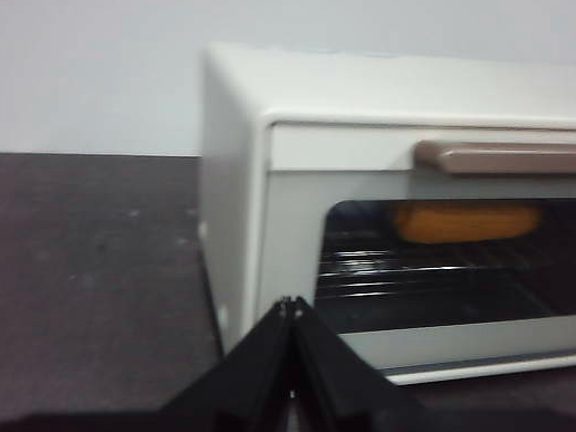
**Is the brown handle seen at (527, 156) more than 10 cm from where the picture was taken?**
yes

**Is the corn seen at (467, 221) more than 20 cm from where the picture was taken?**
yes

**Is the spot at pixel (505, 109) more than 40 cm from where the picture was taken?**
no

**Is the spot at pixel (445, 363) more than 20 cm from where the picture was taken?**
yes

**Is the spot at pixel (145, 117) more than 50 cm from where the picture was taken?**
yes

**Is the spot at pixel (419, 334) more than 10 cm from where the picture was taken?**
yes

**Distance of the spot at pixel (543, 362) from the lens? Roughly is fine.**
36 cm

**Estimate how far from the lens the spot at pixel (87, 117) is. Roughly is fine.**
70 cm

